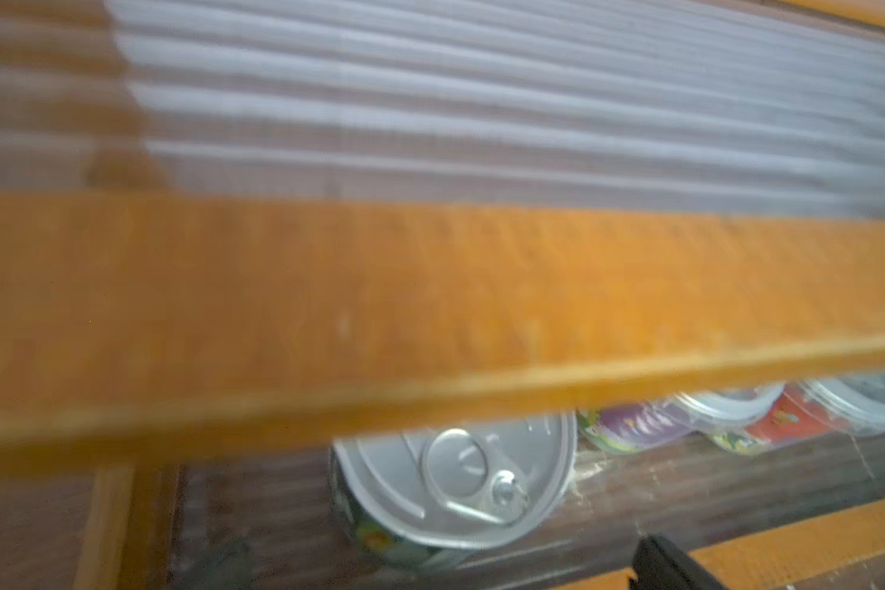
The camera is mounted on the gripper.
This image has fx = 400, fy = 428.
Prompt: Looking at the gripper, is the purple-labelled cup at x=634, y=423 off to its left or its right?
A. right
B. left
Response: A

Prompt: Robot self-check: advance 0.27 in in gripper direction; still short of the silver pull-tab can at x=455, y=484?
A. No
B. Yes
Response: B

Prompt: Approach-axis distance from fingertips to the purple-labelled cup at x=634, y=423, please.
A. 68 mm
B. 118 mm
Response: A

